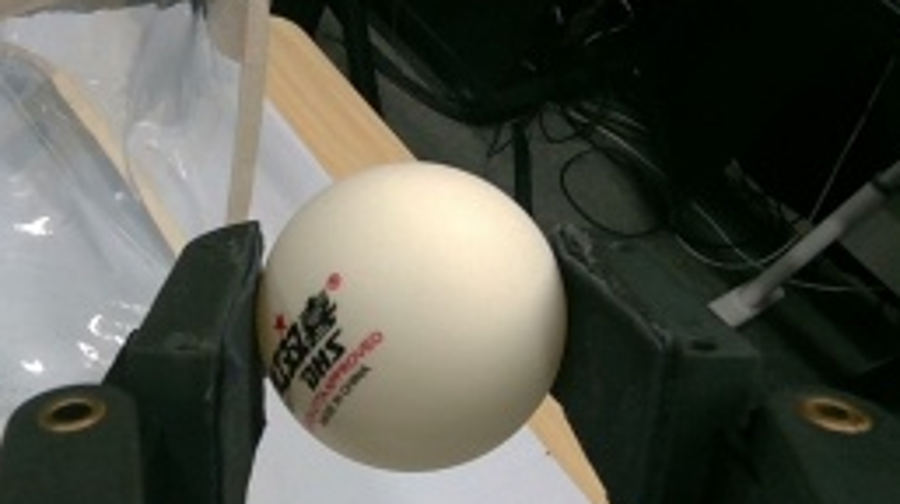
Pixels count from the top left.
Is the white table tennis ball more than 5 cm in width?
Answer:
no
